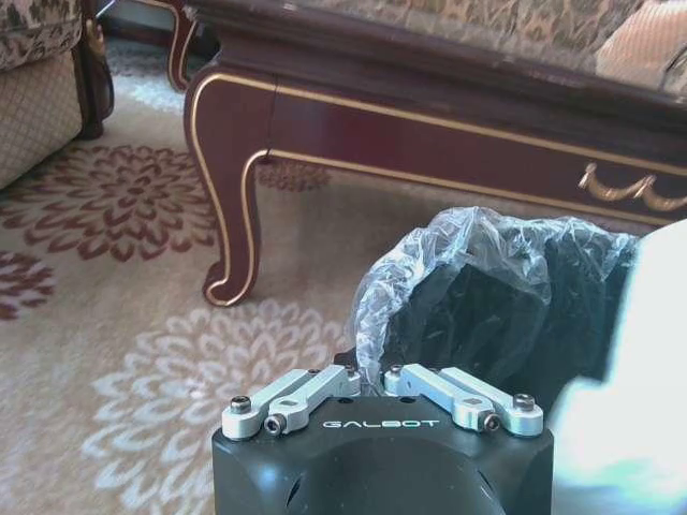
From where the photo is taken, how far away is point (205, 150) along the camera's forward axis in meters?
0.626

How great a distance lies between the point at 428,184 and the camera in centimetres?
67.6

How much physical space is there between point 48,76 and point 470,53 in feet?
3.113

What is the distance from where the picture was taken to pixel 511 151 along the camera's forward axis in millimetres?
651

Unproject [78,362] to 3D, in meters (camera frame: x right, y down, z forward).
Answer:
(-0.402, 0.149, 0.633)

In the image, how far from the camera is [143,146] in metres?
1.279

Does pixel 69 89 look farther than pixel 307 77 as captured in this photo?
Yes

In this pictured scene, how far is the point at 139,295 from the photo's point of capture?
0.772 meters

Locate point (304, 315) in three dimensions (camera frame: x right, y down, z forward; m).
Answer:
(-0.080, 0.102, 0.822)

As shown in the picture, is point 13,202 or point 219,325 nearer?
point 219,325

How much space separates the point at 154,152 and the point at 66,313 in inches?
27.72

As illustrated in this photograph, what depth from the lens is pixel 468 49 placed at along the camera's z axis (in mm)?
533

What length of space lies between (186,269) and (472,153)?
23.13 inches

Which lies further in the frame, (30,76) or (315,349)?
(30,76)

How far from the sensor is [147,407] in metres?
0.598

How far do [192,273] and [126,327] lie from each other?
18.4 centimetres

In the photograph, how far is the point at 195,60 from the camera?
1828mm

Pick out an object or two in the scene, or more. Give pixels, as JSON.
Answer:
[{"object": "bin", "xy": [505, 300]}]
